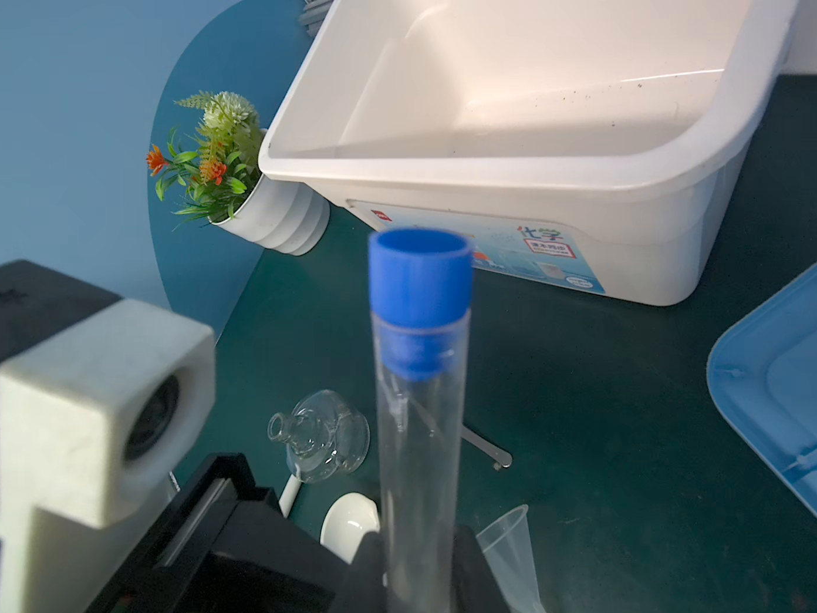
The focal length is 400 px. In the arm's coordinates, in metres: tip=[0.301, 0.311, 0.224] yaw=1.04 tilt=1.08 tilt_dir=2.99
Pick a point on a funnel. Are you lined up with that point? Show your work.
Funnel: at (506, 539)
Spot straight below the gripper: (596, 544)
Error right in the picture ~ -0.057 m
Error up in the picture ~ 0.004 m
Picture right, in the arm's axes = (cos(yaw), sin(yaw)) = (cos(1.04), sin(1.04)) = (0.506, 0.862)
Picture up, in the arm's axes = (-sin(yaw), cos(yaw)) = (-0.862, 0.506)
Move = error right * picture right + error up * picture up = -0.057 * (0.506, 0.862) + 0.004 * (-0.862, 0.506) = (-0.032, -0.047) m
Target = tip + move = (0.301, 0.311) + (-0.032, -0.047) = (0.269, 0.264) m
Length of the move = sqrt((-0.032)**2 + (-0.047)**2) = 0.057 m
Lined up (within 0.02 m)? 0.057 >= 0.02, so no
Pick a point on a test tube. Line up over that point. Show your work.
Test tube: at (419, 260)
Spot straight below the gripper: (596, 544)
Error right in the picture ~ 0.037 m (as if seen from straight overhead; perspective puts the point's pixel left of the landing spot)
Error up in the picture ~ 0.034 m
Picture right, in the arm's axes = (cos(yaw), sin(yaw)) = (cos(1.04), sin(1.04)) = (0.506, 0.862)
Picture up, in the arm's axes = (-sin(yaw), cos(yaw)) = (-0.862, 0.506)
Move = error right * picture right + error up * picture up = 0.037 * (0.506, 0.862) + 0.034 * (-0.862, 0.506) = (-0.011, 0.049) m
Target = tip + move = (0.301, 0.311) + (-0.011, 0.049) = (0.290, 0.360) m
Length of the move = sqrt((-0.011)**2 + 0.049**2) = 0.050 m
Lined up before moving (within 0.02 m)? 0.050 >= 0.02, so no
